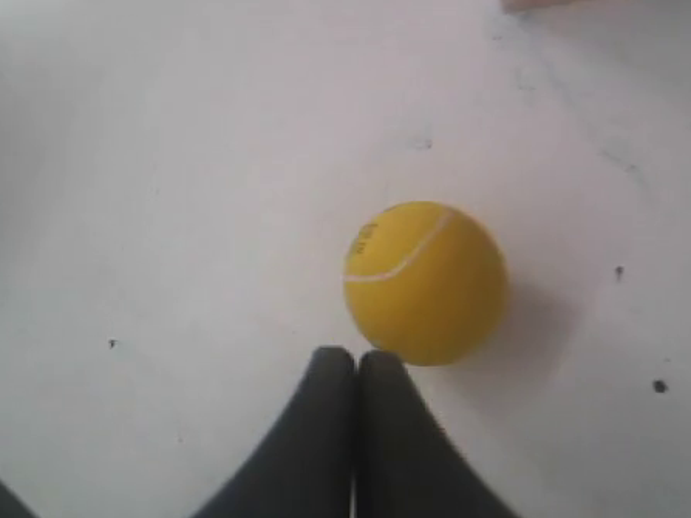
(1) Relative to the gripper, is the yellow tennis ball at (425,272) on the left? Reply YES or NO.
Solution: NO
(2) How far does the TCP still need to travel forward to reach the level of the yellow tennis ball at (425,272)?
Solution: 11.8 cm
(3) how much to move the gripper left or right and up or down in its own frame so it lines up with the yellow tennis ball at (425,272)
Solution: 2.4 cm right; 3.3 cm down
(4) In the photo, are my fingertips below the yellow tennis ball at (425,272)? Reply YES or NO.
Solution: YES
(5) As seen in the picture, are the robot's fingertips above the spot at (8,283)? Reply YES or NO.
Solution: NO
